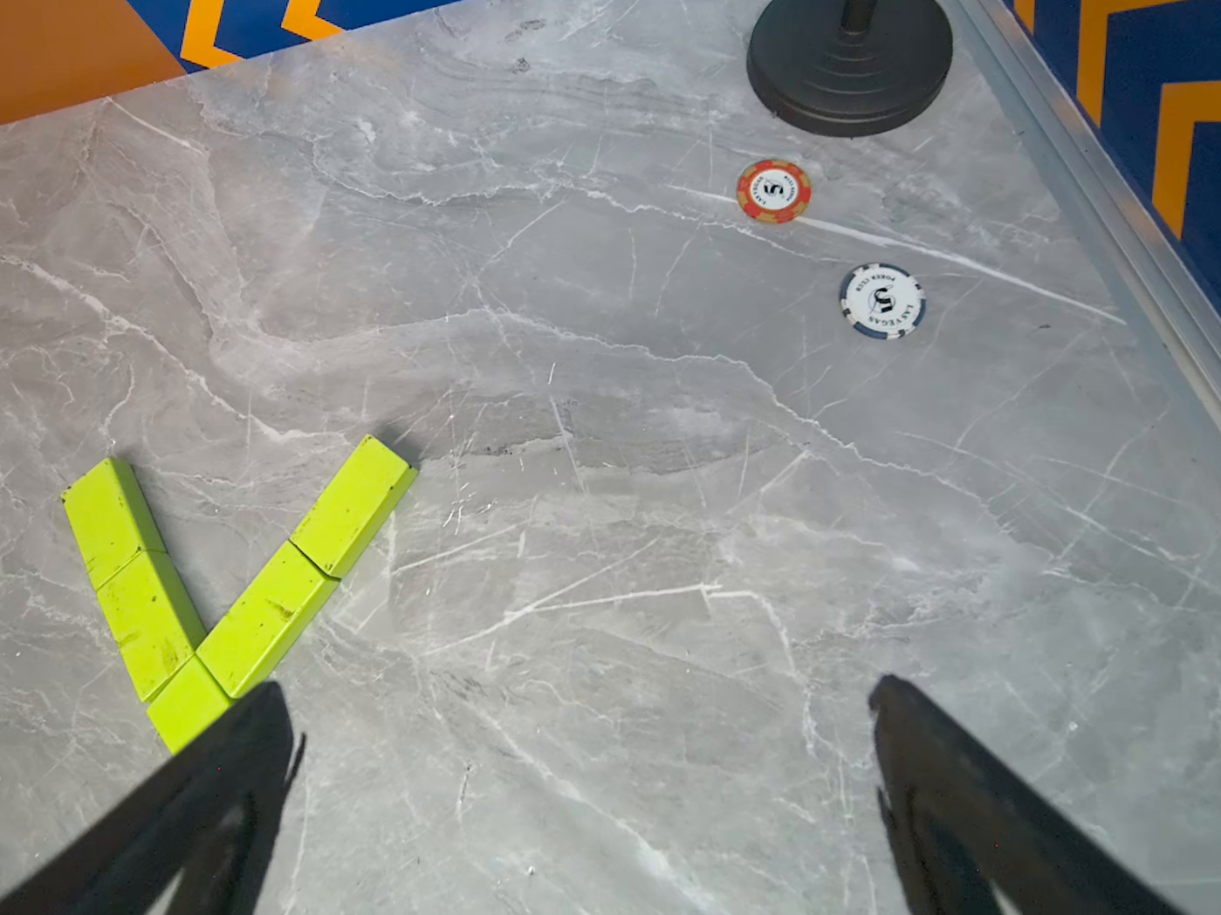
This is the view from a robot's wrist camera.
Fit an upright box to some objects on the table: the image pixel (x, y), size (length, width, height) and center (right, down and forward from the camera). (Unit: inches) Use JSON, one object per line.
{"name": "lime green block", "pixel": [154, 622], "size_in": [2.4, 1.3, 0.6], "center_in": [-8.8, 2.9, 11.5]}
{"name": "lime green block", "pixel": [111, 520], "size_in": [2.3, 1.4, 0.6], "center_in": [-10.4, 1.2, 12.1]}

